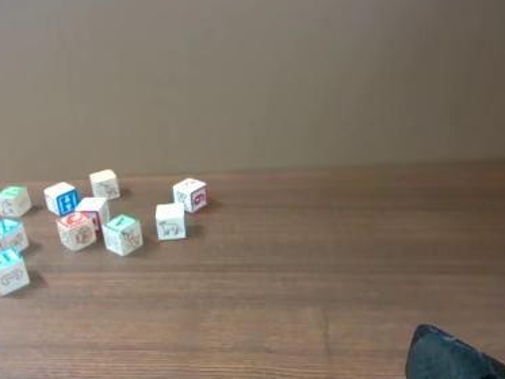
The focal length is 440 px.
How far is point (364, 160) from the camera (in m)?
0.61
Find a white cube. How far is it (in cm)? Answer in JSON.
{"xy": [6, 265], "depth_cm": 41.0}
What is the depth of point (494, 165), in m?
0.57
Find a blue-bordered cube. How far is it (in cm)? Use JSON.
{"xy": [60, 194], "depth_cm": 54.2}
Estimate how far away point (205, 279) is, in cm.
41.3
